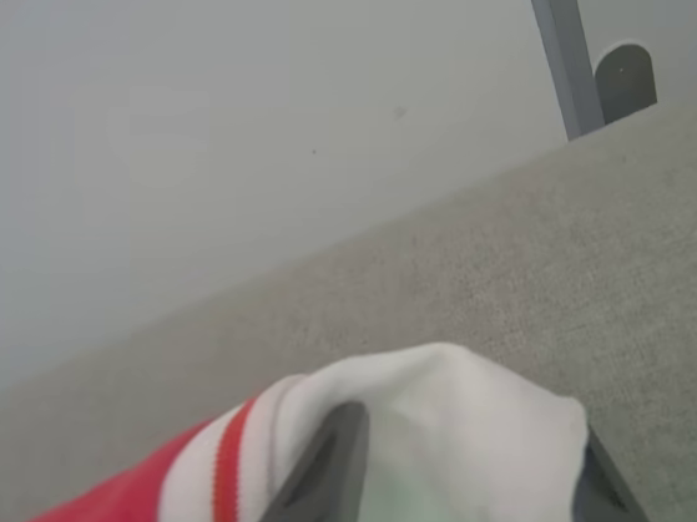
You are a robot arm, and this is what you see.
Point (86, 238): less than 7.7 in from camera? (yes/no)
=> no
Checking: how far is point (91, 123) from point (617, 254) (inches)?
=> About 12.6 in.
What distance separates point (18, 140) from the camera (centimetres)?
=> It's roughly 40.6 cm from the lens.
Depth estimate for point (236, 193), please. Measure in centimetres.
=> 43.6 cm from the camera.
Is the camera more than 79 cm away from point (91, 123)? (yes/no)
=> no
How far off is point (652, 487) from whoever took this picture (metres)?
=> 0.151 m.
